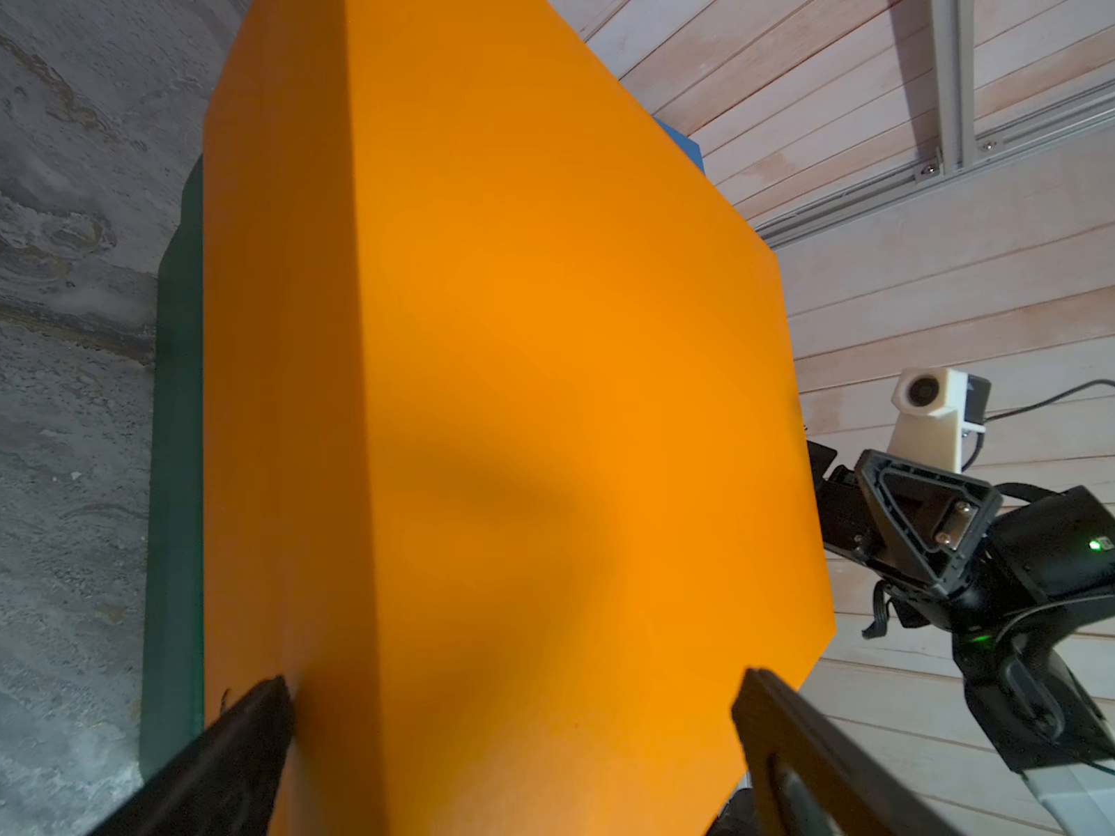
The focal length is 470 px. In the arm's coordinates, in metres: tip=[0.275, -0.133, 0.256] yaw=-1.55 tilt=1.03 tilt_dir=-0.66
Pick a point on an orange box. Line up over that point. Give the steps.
Orange box: at (516, 552)
Spot straight below the gripper: (518, 691)
Gap right in the picture ~ -0.002 m
Gap up in the picture ~ 0.025 m
Picture right, in the arm's axes = (cos(yaw), sin(yaw)) = (cos(-1.55), sin(-1.55)) = (0.021, -1.000)
Picture up, in the arm's axes = (-sin(yaw), cos(yaw)) = (1.000, 0.021)
Move = gap right * picture right + gap up * picture up = -0.002 * (0.021, -1.000) + 0.025 * (1.000, 0.021) = (0.025, 0.003) m
New position = tip + move = (0.275, -0.133) + (0.025, 0.003) = (0.300, -0.130) m
Distance to move = sqrt(0.025**2 + 0.003**2) = 0.025 m
Lined up to begin with (within 0.02 m)? 0.025 >= 0.02, so no
